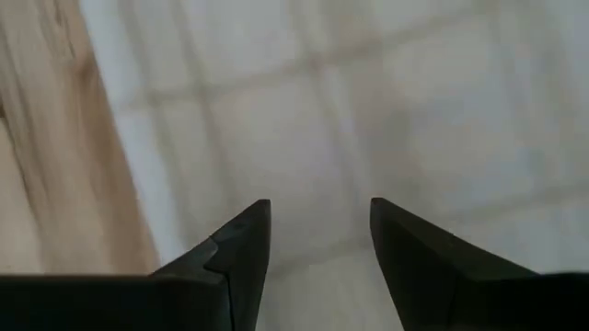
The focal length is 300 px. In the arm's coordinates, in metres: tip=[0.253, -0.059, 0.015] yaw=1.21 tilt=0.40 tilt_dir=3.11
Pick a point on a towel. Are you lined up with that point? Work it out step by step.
Towel: pixel (386, 101)
Going straight down, the gripper lands at: (324, 208)
Offset right in the image ≈ 0.027 m
Offset up in the image ≈ 0.047 m
Image right, in the arm's axes = (cos(yaw), sin(yaw)) = (cos(1.21), sin(1.21)) = (0.353, 0.936)
Image up, in the arm's axes = (-sin(yaw), cos(yaw)) = (-0.936, 0.353)
Move = offset right × image right + offset up × image up = 0.027 × (0.353, 0.936) + 0.047 × (-0.936, 0.353) = (-0.034, 0.042) m
New position = tip + move = (0.253, -0.059) + (-0.034, 0.042) = (0.219, -0.017) m
Length of the move = √((-0.034)² + 0.042²) = 0.054 m
Lined up (within 0.02 m)? 0.054 ≥ 0.02, so no
